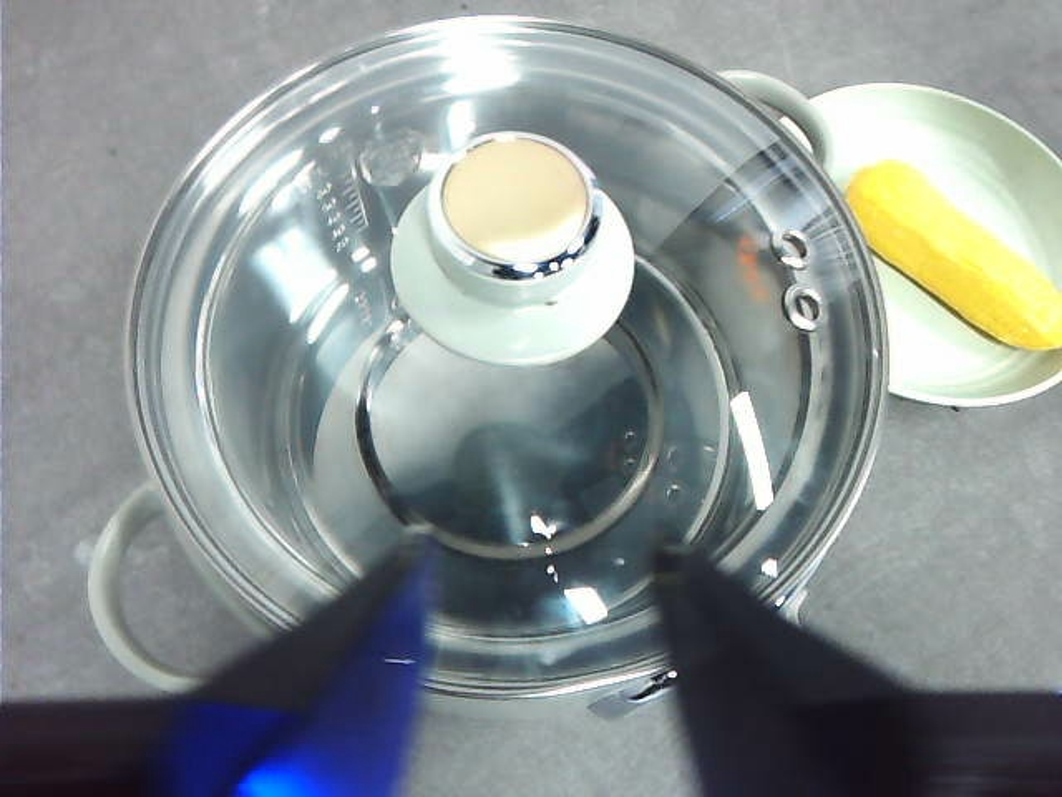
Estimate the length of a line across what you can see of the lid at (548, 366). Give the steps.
True size ≈ 24.2 cm
Edges: (127, 340), (887, 387)
Size in the image = √((887 - 127)² + (387 - 340)²) = 761 px
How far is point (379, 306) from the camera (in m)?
0.33
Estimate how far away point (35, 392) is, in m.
0.37
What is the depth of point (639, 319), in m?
0.34
